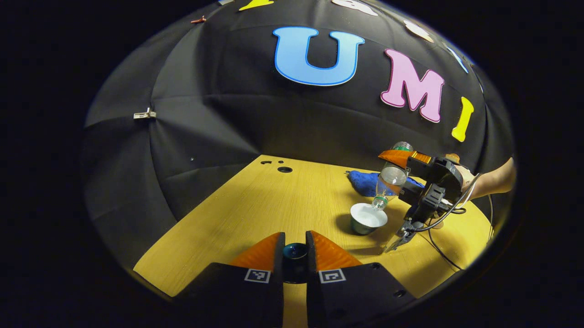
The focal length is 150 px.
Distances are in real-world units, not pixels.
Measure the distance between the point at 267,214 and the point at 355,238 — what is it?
19.1cm

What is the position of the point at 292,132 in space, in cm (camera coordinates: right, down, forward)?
(0.5, -15.5, 55.9)

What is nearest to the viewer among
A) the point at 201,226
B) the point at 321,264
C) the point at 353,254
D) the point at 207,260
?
the point at 321,264

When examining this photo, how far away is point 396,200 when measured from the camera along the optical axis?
1.255 ft

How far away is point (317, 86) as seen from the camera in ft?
1.412

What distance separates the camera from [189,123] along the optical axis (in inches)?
18.47

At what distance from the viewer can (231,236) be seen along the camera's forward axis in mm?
214

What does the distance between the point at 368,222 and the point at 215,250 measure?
0.947ft

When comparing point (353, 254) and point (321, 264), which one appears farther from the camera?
point (353, 254)

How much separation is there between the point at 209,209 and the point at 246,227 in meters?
0.098

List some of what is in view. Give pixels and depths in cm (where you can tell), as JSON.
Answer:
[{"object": "dark lid", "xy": [294, 251]}, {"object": "table", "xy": [255, 209], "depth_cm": 30.3}, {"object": "bottle", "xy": [389, 181], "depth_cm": 21.6}, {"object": "blue cloth", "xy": [365, 182], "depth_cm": 43.9}]

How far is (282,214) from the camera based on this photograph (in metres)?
0.301

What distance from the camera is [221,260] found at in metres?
0.158

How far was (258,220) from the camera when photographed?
27.0cm

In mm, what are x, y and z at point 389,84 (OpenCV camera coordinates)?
(360, -347, 361)

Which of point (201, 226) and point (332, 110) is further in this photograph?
point (332, 110)

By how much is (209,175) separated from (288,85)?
0.536 metres

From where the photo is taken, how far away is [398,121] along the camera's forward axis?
1.436 ft
